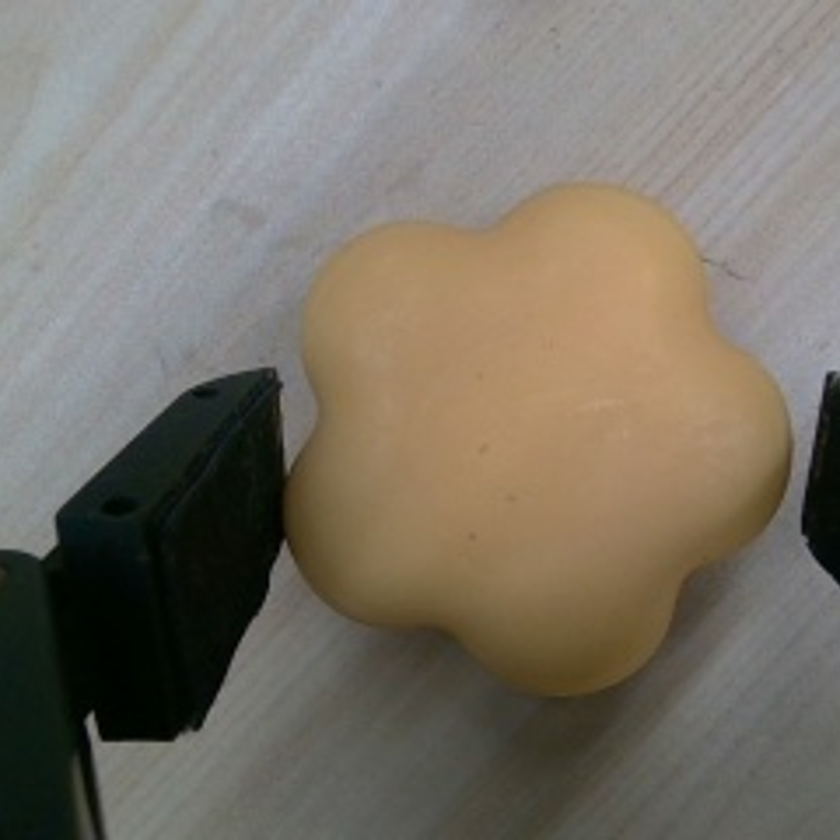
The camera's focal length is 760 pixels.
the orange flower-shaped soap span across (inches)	2.0
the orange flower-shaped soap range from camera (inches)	3.1
